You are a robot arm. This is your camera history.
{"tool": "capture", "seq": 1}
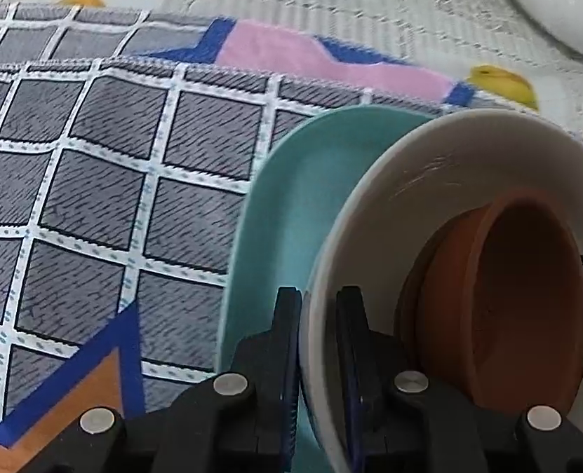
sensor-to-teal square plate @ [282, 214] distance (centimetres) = 13.7
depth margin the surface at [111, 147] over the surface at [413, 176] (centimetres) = 5.5
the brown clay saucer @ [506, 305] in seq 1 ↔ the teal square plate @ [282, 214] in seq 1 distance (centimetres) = 7.5
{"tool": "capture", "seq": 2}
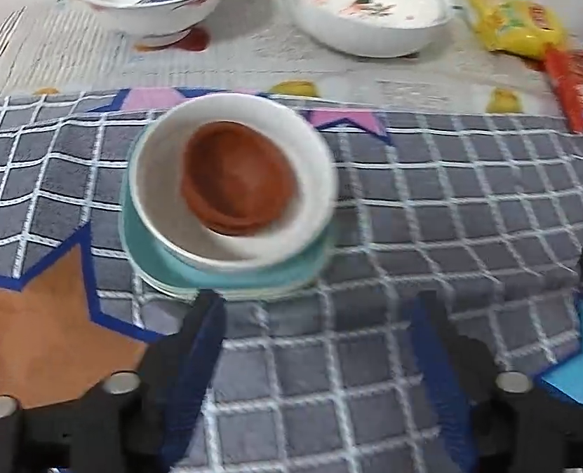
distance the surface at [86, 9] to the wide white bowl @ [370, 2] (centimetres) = 35.9
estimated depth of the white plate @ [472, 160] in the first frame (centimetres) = 11.5
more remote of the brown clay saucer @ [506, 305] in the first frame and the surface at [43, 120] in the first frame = surface at [43, 120] in the first frame
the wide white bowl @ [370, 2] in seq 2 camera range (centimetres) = 48.1
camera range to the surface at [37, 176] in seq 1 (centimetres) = 15.1
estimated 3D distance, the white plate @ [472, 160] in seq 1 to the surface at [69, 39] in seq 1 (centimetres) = 19.6
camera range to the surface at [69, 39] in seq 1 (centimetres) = 18.2
